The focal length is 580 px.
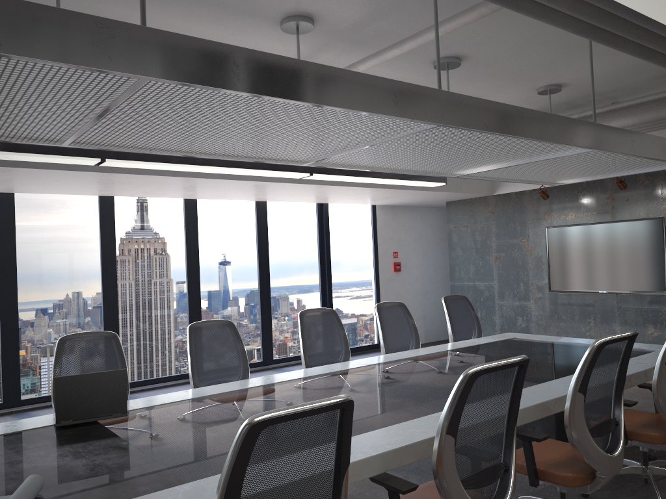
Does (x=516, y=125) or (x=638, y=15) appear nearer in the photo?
(x=638, y=15)

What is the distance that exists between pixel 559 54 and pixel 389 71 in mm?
1516

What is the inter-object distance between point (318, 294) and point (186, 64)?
7.34 metres

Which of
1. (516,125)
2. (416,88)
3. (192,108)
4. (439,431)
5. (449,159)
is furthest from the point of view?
(449,159)

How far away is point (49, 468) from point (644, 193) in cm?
731

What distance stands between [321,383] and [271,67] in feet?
7.45

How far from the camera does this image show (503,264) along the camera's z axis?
29.8 feet

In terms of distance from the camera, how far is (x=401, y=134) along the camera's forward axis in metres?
3.37

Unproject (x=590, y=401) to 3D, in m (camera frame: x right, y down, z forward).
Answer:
(1.33, 0.79, 2.98)

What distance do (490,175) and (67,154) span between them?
3.58 metres

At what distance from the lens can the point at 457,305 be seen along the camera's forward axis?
6154 millimetres

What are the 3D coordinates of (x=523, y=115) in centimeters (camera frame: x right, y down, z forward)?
(119, -83, 359)

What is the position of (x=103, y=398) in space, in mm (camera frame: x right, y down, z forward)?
(-1272, 826, 3191)

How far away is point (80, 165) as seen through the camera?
17.8 feet

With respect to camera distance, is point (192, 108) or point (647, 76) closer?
point (192, 108)

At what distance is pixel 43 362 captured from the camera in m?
6.94

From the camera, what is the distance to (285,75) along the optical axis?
2.53m

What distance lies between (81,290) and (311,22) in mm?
4794

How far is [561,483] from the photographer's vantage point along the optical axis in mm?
2890

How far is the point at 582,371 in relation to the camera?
280cm

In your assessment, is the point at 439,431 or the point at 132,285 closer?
the point at 439,431

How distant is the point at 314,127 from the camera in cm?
315

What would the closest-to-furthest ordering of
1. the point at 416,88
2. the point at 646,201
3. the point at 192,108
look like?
the point at 192,108
the point at 416,88
the point at 646,201
